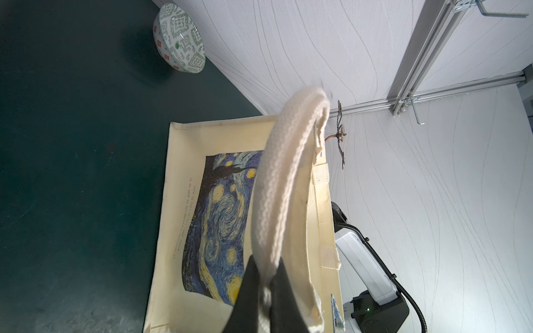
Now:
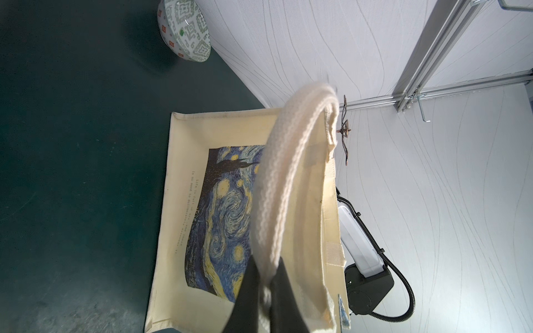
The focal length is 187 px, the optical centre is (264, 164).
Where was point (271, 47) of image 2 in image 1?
[265, 57]
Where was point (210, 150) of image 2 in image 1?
[206, 157]
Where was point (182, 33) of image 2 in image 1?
[178, 46]
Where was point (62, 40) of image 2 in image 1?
[61, 58]
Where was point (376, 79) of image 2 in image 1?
[369, 84]
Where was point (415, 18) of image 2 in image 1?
[403, 25]
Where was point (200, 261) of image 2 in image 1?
[196, 265]
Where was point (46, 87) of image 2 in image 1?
[46, 102]
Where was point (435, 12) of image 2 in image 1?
[422, 19]
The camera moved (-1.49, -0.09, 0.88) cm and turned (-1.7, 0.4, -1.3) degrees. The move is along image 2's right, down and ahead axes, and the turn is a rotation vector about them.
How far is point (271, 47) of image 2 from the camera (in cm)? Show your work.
In image 1: (265, 57)
Lens distortion: small, but non-square pixels can throw off triangulation
Depth by eye ≈ 55.3 cm
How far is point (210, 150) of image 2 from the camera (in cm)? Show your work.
In image 1: (206, 157)
Lens distortion: small
Corrected for the turn = (206, 157) rotated by (1.7, -0.4, 1.3) degrees = (205, 150)
Shift in x = 205 - 210 = -5 px, too small to triangulate
Depth by eye ≈ 31.4 cm
